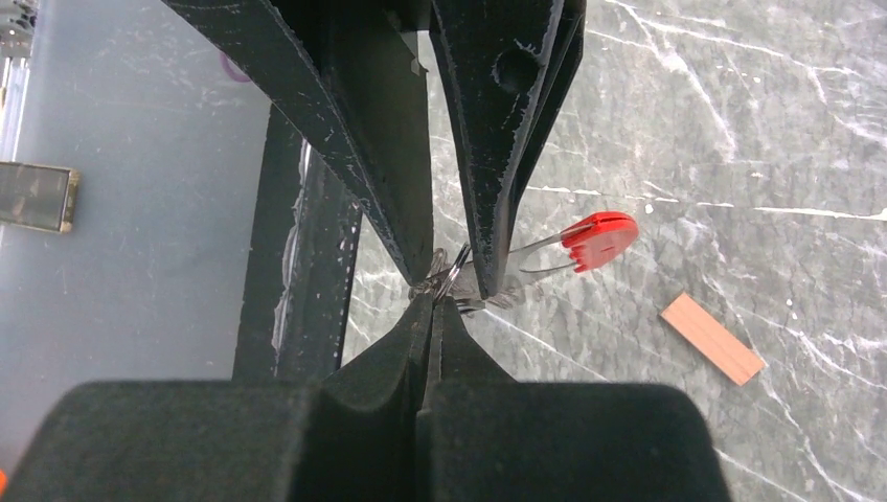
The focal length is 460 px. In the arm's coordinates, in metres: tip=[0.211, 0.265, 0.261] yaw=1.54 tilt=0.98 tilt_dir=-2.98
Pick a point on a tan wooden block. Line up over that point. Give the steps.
Tan wooden block: at (711, 337)
Where the gripper would land: (526, 294)
Gap right in the image ≈ 0.139 m
Gap up in the image ≈ -0.032 m
Image right, in the arm's axes = (cos(yaw), sin(yaw)) = (cos(1.54), sin(1.54)) = (0.031, 1.000)
Image up, in the arm's axes = (-sin(yaw), cos(yaw)) = (-1.000, 0.031)
Move = gap right × image right + gap up × image up = 0.139 × (0.031, 1.000) + (-0.032) × (-1.000, 0.031) = (0.036, 0.138) m
New position = tip + move = (0.211, 0.265) + (0.036, 0.138) = (0.247, 0.403) m
Length of the move = √(0.036² + 0.138²) = 0.143 m
Lined up before moving (within 0.02 m)? 0.143 ≥ 0.02, so no
